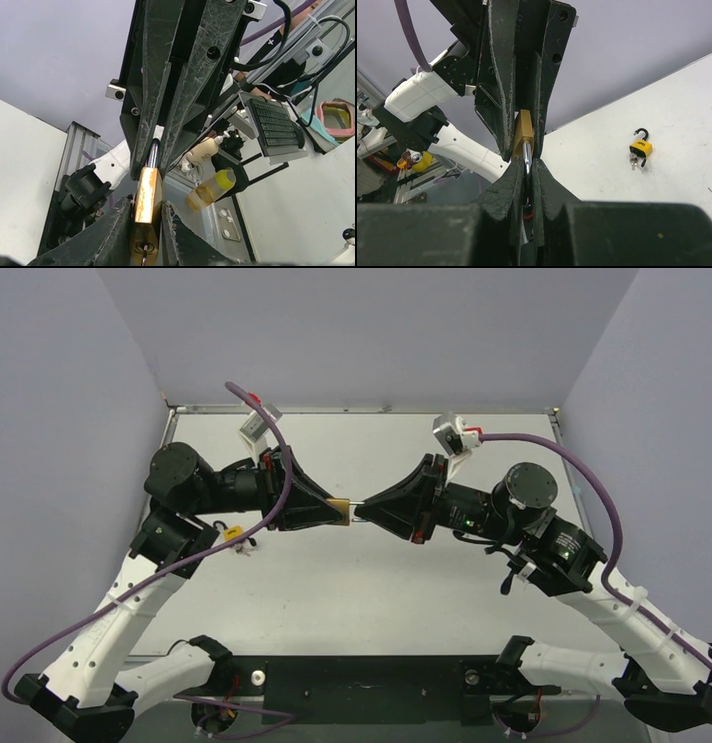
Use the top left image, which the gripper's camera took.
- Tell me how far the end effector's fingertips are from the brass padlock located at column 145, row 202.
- 2.4cm
